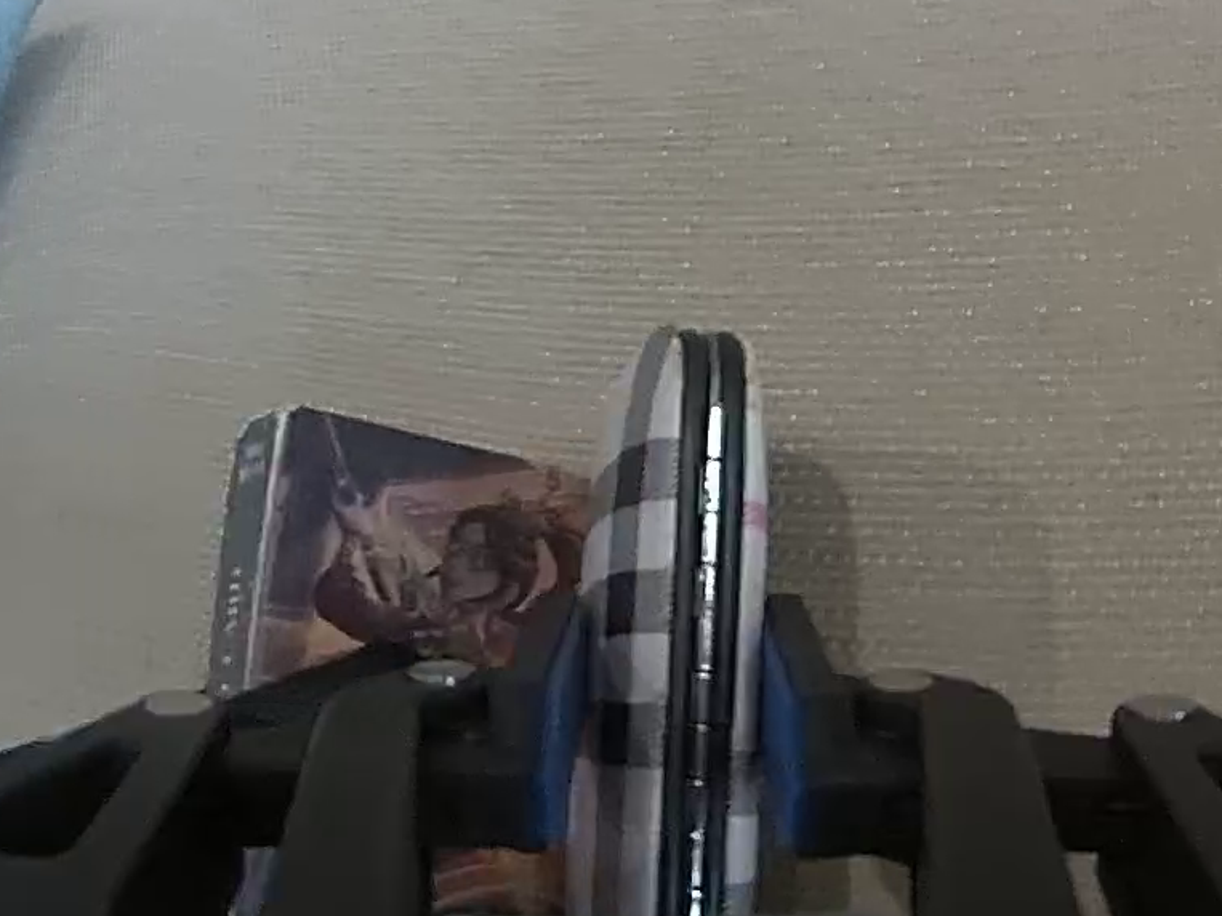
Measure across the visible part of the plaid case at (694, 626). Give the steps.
True size ≈ 1.9 cm
Endpoints: (589, 623), (765, 628)
Size in the image = √((765 − 589)² + (628 − 623)²) = 176 px
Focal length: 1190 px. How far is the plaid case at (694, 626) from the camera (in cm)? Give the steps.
Depth = focal length × true size / size in the image = 1190 × 1.9 / 176 = 12.8 cm
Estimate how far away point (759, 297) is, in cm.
20.5
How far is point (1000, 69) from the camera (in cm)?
20.3
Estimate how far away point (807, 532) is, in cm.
18.8
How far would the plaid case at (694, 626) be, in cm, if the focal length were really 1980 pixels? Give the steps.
Depth = focal length × true size / size in the image = 1980 × 1.9 / 176 = 21.4 cm
